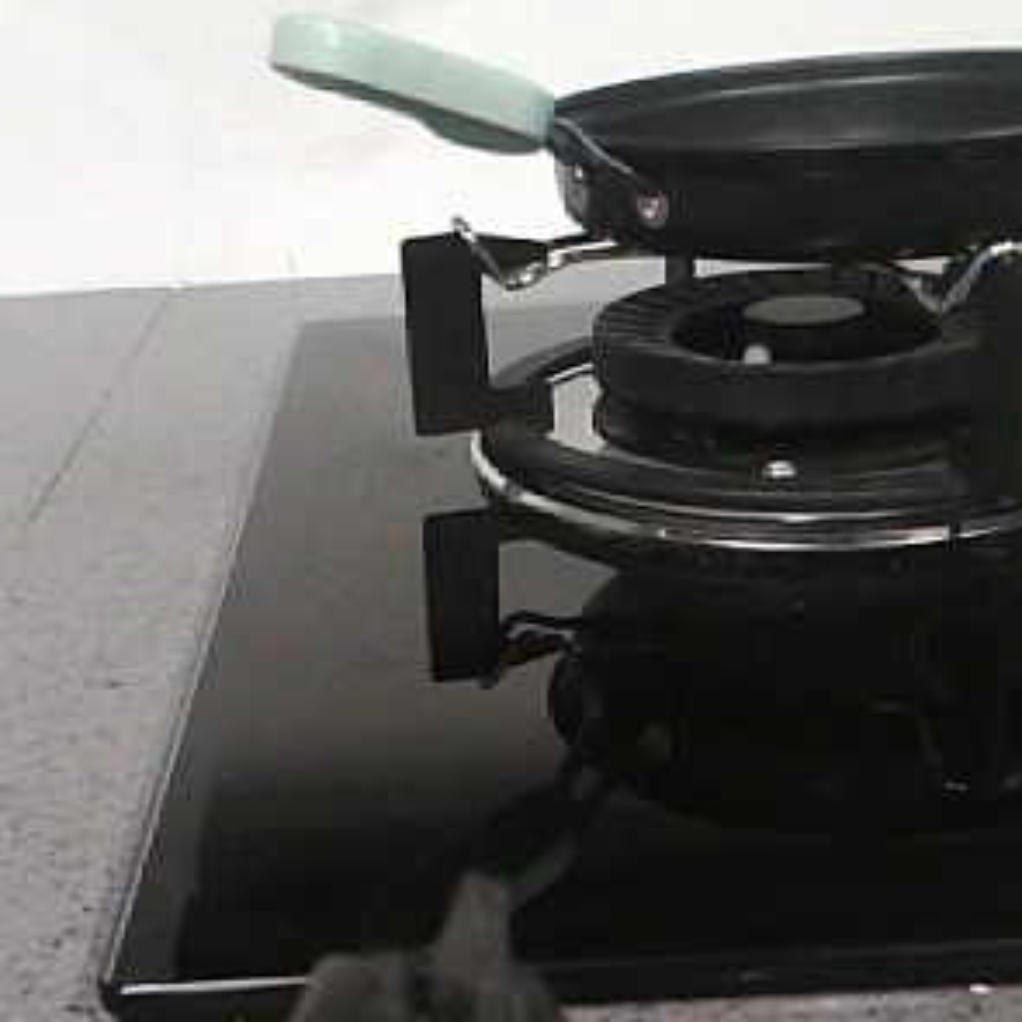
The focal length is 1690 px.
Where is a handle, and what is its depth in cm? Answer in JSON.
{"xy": [479, 105], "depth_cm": 35.7}
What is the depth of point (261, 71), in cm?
67.1
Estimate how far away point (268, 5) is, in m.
0.660
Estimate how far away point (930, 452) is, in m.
0.398
